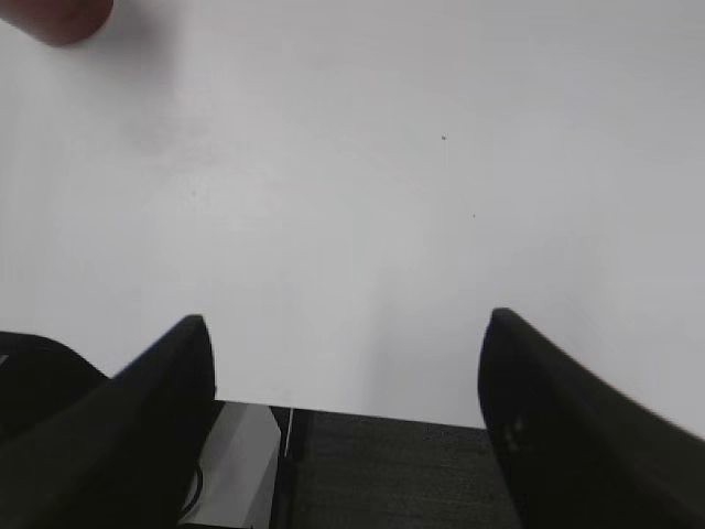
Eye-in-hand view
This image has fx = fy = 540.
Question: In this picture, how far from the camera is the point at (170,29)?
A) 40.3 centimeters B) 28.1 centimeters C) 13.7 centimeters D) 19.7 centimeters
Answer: B

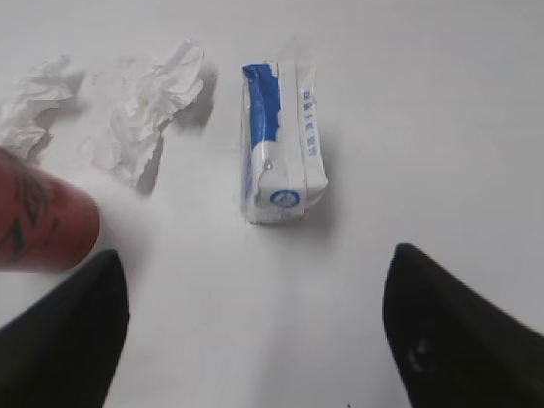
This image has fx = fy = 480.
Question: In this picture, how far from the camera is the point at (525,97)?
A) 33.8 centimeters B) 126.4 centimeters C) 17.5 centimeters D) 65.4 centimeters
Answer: A

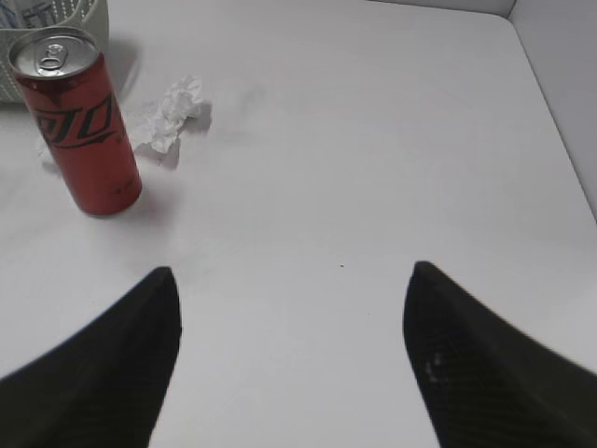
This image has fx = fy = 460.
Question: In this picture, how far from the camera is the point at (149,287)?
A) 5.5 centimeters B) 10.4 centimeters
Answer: B

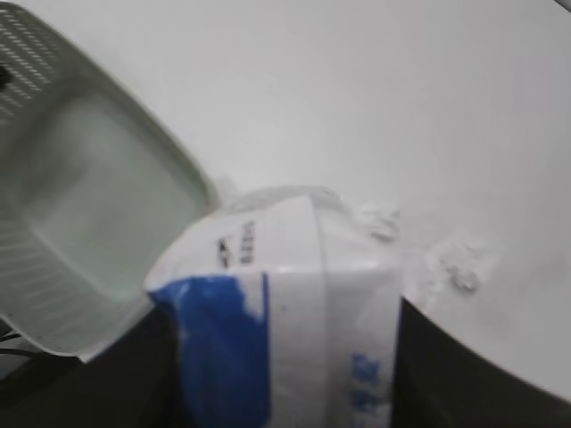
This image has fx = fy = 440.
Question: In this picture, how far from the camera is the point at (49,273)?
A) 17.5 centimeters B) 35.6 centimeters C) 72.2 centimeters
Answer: B

